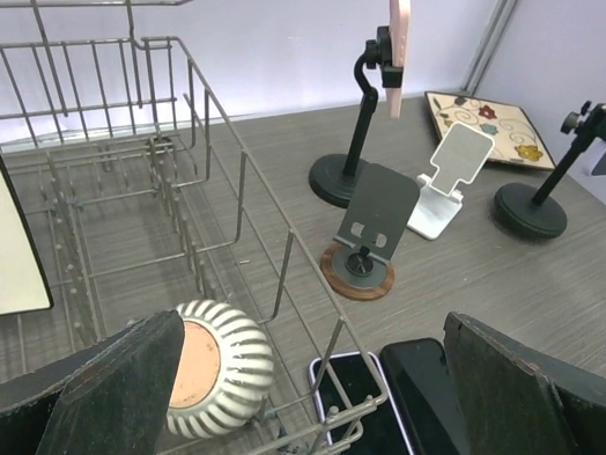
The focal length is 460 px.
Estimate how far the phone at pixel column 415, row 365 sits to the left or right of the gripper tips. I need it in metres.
0.103 right
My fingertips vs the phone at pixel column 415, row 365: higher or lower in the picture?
higher
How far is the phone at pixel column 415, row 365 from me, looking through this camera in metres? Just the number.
0.479
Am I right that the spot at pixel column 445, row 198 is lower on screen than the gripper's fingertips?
no
